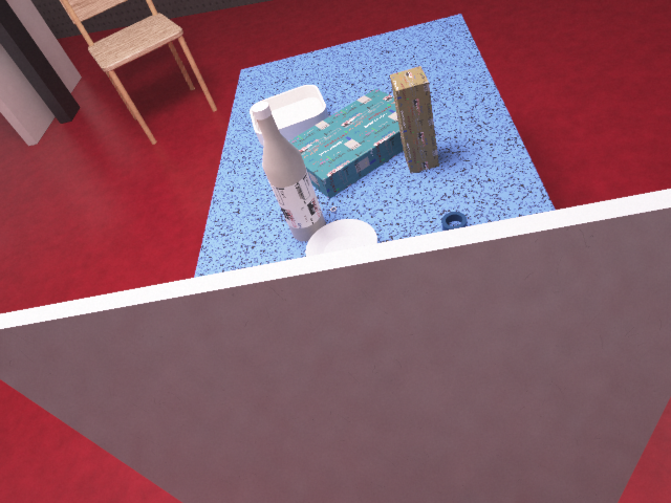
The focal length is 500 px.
Could you estimate how far the bottle at 288,177 is from the camera? Report lengths in cm.
92.9 cm
Could you estimate how far the tray at 295,111 is from the camera? Report lengths in cm.
141.2 cm
Could you estimate how far point 373,160 is from the camera? Report lengths in cm.
113.7 cm
Could you estimate how far point 108,287 is from the camera? Report lengths in cm.
203.5 cm
Could you estimate how far point 427,82 is from the camera? Report lengths in cm.
96.1 cm
Could you estimate how far the box at 415,118 is from the camera? Report lengths in cm.
101.5 cm
distance from the box at 415,118 to the bottle at 288,177? Report lengths in cm.
29.3 cm
